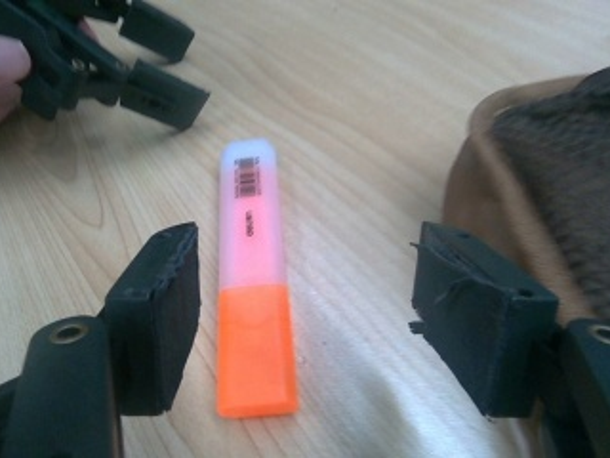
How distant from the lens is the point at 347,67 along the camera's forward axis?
0.247m

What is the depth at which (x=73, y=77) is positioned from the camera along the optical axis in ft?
0.526

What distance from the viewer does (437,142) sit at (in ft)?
0.667

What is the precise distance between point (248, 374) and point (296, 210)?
0.077 meters

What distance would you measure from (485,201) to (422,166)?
2.35 inches

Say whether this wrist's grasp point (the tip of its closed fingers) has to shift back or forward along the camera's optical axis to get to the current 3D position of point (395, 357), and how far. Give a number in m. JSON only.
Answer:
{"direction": "forward", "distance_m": 0.027}

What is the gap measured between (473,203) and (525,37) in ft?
0.561

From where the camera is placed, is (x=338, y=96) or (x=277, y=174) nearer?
(x=277, y=174)

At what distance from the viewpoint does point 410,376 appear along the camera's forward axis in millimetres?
136

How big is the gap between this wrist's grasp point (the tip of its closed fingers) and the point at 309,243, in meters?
0.057

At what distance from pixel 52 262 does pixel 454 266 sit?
16.2 cm

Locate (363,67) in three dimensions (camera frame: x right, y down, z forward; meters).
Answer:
(0.034, -0.095, 0.247)

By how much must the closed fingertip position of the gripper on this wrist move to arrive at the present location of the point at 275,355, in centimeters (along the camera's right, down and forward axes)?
(-0.9, 3.3, 1.7)

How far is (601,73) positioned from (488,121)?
35 mm

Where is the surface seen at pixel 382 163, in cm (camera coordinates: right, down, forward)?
(3.5, -3.1, 19.6)

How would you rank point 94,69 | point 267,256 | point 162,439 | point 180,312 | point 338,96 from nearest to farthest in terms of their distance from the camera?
point 180,312 → point 162,439 → point 267,256 → point 94,69 → point 338,96

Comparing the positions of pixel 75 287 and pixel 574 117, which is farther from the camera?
pixel 75 287

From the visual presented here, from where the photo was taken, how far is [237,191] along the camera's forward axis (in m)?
0.169

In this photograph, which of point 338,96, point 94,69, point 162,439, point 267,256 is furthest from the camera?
point 338,96

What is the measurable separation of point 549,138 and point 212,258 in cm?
12.5

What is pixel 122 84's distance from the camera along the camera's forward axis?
183mm

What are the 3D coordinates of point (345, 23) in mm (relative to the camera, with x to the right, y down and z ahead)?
(27, -138, 280)

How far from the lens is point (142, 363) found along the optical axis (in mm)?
69

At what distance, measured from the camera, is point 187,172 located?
200 millimetres

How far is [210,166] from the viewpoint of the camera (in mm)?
201

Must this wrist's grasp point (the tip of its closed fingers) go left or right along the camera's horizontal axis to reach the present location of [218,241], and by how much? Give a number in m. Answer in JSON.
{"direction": "left", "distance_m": 0.036}

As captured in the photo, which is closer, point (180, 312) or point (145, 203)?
point (180, 312)
